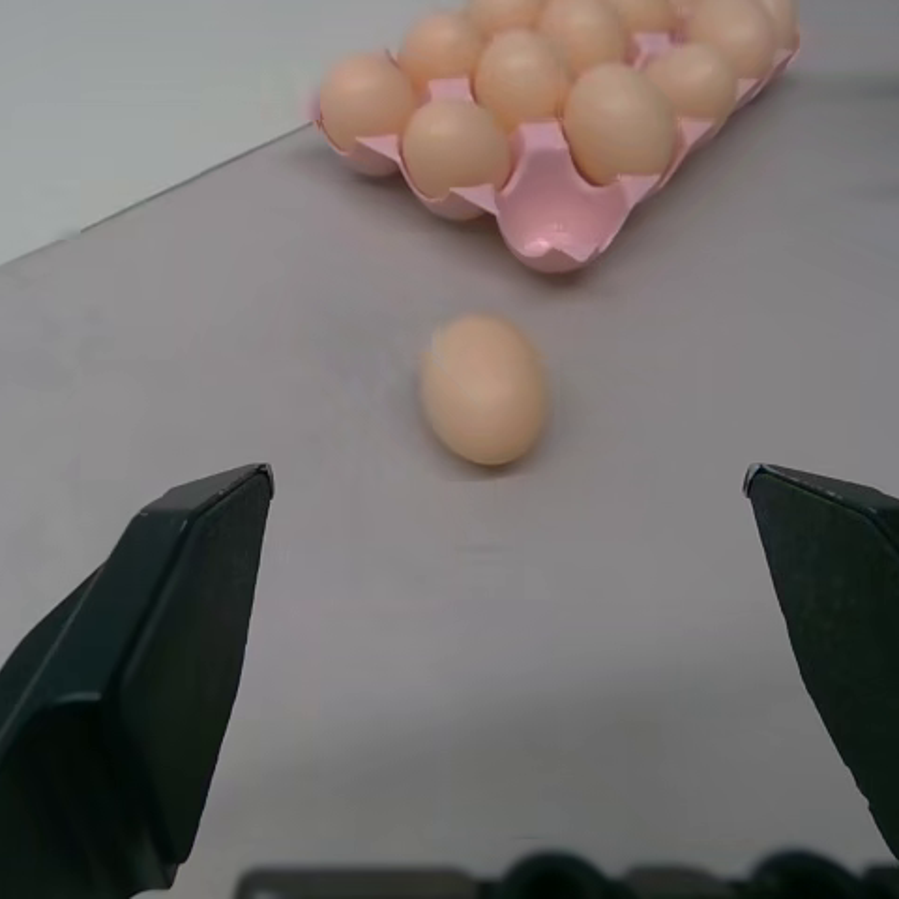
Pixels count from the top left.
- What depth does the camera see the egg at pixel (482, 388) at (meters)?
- From where the picture was taken, the egg at pixel (482, 388) is about 0.210 meters away.
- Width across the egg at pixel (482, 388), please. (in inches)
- The real-world width of the egg at pixel (482, 388) is close to 1.5 inches.
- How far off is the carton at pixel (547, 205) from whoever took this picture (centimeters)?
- From the viewpoint of this photo, the carton at pixel (547, 205) is 28.7 centimeters away.
